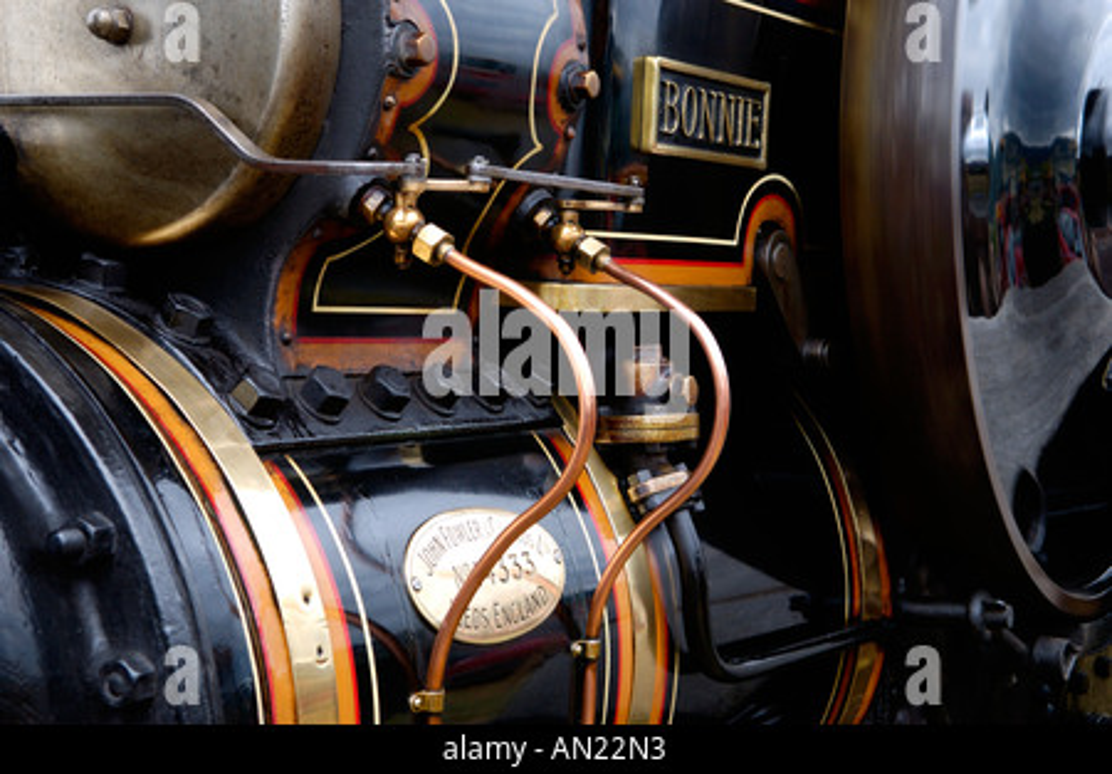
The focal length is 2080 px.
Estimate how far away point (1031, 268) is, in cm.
204.5
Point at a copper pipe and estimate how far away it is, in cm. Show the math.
Location: (554, 490)
Edge pixels: (441, 688), (549, 307)
Size in pixels = √((549 - 441)² + (688 - 307)²) = 396 px
Real size ≈ 32.3 cm
Depth = focal length × real size / size in pixels = 2080 × 32.3 / 396 = 169.7 cm
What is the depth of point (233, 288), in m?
1.786
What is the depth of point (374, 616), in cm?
166.6
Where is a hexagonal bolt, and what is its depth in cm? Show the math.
Location: (82, 540)
Edge pixels: (48, 550), (114, 532)
Size in pixels = √((114 - 48)² + (550 - 532)²) = 68 px
Real size ≈ 5.2 cm
Depth = focal length × real size / size in pixels = 2080 × 5.2 / 68 = 159.1 cm
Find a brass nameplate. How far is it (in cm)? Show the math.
Location: (500, 589)
Edge pixels: (406, 552), (559, 597)
Size in pixels = √((559 - 406)² + (597 - 552)²) = 159 px
Real size ≈ 13.4 cm
Depth = focal length × real size / size in pixels = 2080 × 13.4 / 159 = 175.3 cm
